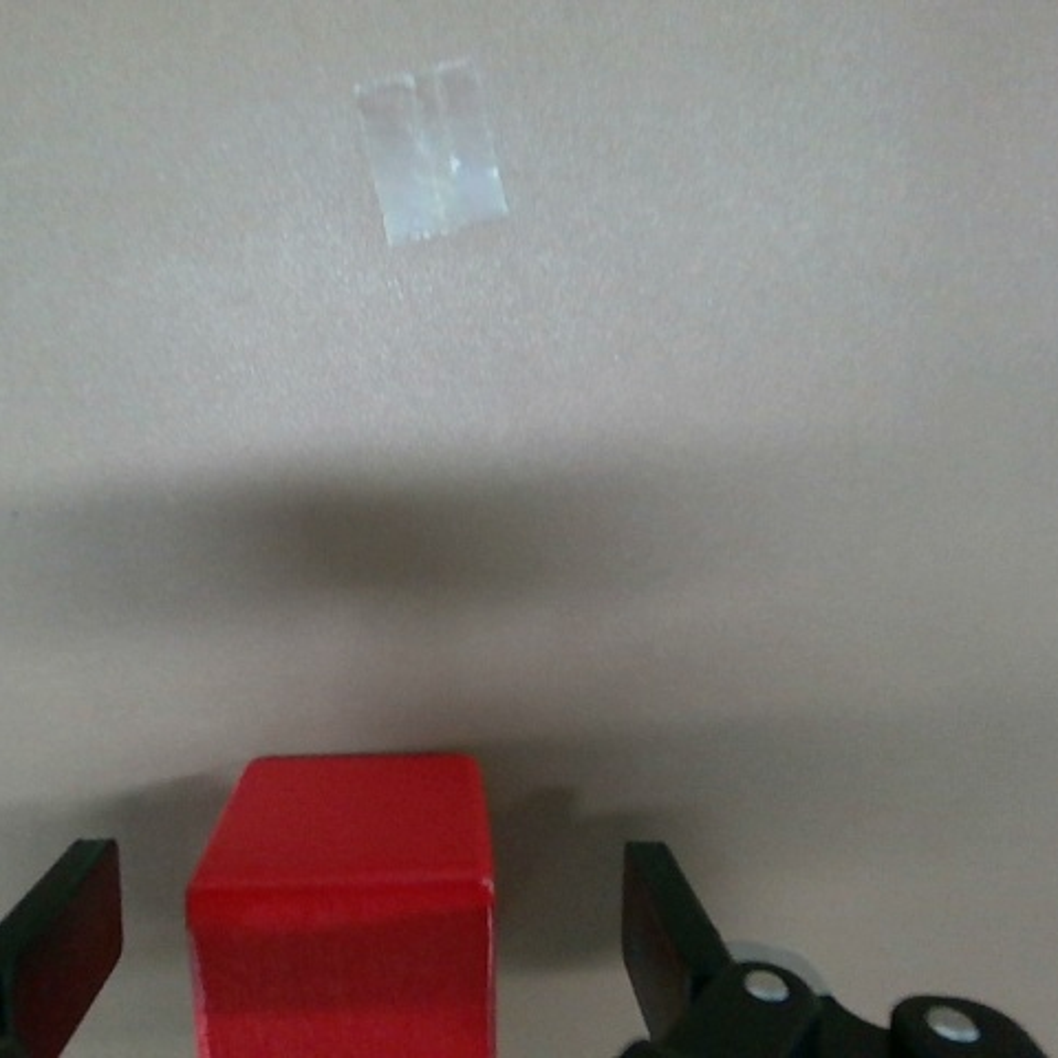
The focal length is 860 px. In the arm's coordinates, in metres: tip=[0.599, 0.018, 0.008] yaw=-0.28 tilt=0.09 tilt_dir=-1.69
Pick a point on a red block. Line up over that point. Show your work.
Red block: at (344, 904)
Going straight down, the gripper lands at: (374, 861)
Offset right in the image ≈ -0.003 m
Offset up in the image ≈ 0.011 m (measured parallel to the ground, though from here the point appears below the landing spot)
Image right, in the arm's axes = (cos(yaw), sin(yaw)) = (cos(-0.28), sin(-0.28)) = (0.961, -0.276)
Image up, in the arm's axes = (-sin(yaw), cos(yaw)) = (0.276, 0.961)
Move = offset right × image right + offset up × image up = -0.003 × (0.961, -0.276) + 0.011 × (0.276, 0.961) = (0.000, 0.011) m
New position = tip + move = (0.599, 0.018) + (0.000, 0.011) = (0.599, 0.029) m
Distance to move = √(0.000² + 0.011²) = 0.011 m
Lined up to begin with (within 0.02 m)? 0.011 < 0.02, so yes
